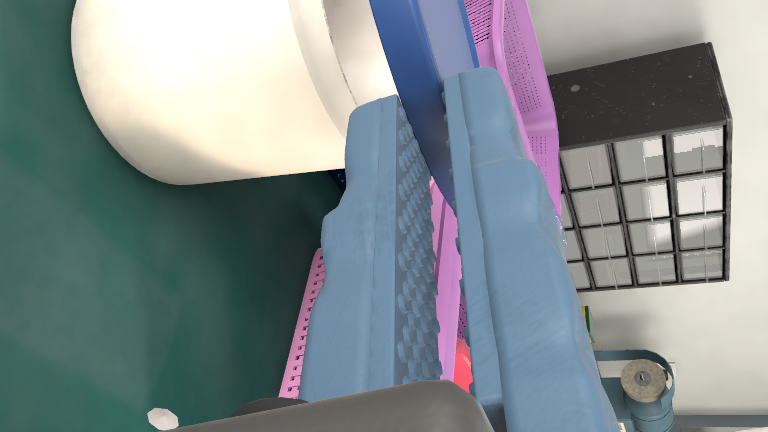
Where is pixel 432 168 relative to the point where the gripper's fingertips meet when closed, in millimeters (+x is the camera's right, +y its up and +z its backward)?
(4, -8, -4)

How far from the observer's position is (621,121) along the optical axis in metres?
0.856

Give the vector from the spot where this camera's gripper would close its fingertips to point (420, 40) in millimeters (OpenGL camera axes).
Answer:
(0, 16, 13)

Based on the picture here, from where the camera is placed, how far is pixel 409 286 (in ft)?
0.307

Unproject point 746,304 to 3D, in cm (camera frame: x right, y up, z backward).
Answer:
(85.8, -21.0, -146.2)

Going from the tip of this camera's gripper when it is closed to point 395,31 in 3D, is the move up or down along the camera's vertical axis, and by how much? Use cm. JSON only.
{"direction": "up", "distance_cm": 1.8}

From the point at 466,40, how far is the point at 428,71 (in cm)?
10.1

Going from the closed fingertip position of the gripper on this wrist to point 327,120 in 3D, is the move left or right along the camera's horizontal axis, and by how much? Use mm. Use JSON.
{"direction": "left", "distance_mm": 26}

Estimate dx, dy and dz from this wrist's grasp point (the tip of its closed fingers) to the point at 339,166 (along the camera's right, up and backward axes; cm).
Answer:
(-2.4, 0.0, -9.7)

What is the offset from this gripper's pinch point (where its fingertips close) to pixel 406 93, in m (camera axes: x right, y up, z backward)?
(-0.003, 0.007, 0.008)

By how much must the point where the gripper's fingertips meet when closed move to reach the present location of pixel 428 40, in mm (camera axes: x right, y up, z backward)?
(2, 17, 12)

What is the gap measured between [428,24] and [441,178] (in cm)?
3.5

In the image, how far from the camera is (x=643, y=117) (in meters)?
0.845

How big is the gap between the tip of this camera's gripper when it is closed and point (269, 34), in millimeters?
77

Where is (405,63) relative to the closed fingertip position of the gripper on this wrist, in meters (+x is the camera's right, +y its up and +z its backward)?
(-0.003, 0.012, 0.011)

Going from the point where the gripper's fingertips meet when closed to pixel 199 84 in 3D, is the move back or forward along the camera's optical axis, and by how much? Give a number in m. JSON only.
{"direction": "forward", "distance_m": 0.070}

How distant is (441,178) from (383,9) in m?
0.040

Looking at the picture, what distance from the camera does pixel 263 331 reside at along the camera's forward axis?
0.313 meters

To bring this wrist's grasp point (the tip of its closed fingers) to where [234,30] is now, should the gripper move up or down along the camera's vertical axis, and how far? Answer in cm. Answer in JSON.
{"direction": "up", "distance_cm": 3.9}

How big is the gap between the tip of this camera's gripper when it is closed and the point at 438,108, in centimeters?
0.9
